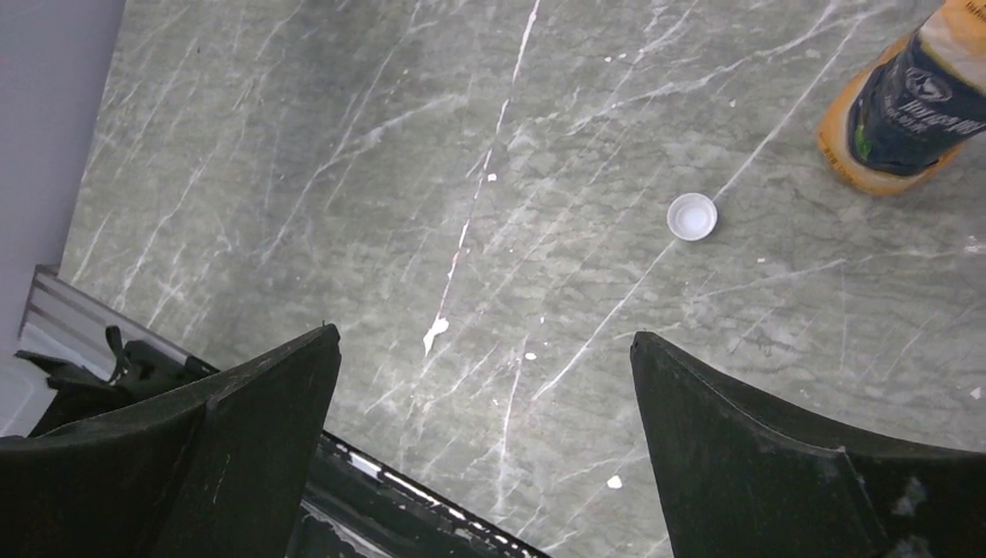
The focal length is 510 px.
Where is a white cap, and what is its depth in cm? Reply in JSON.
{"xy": [693, 214], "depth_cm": 33.9}
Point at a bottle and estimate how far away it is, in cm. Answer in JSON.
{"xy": [905, 113], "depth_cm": 20.3}
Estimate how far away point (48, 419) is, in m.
0.37
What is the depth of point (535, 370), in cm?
38.1
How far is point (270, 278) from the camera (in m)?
0.48
